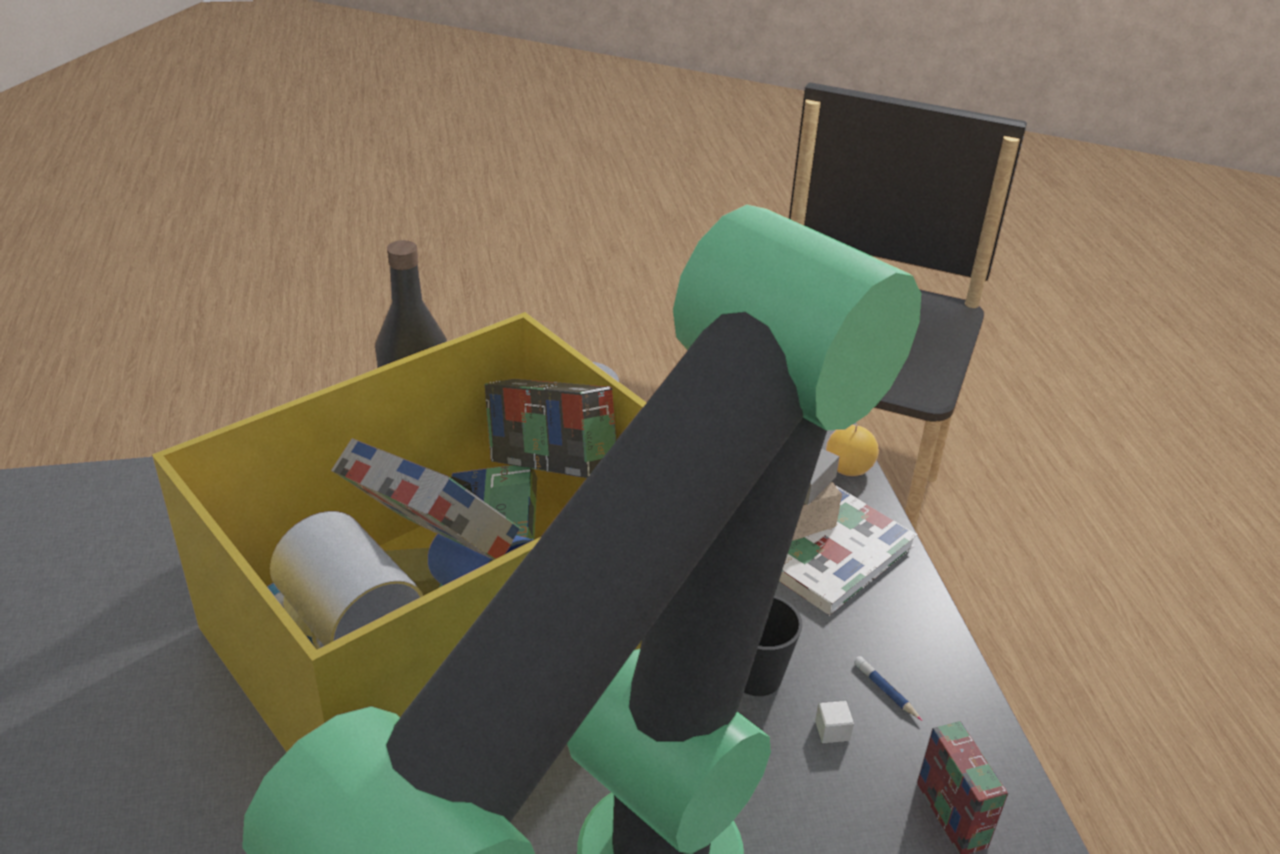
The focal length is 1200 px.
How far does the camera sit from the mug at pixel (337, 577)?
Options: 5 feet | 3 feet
3 feet
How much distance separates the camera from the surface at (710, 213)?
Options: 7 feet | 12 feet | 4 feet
12 feet
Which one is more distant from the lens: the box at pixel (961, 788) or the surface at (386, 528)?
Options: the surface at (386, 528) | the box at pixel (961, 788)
the surface at (386, 528)
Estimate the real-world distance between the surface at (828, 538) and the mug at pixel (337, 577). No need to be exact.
2 feet
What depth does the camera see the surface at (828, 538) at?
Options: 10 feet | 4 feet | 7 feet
4 feet
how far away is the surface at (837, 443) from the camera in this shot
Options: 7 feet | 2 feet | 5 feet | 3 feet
5 feet
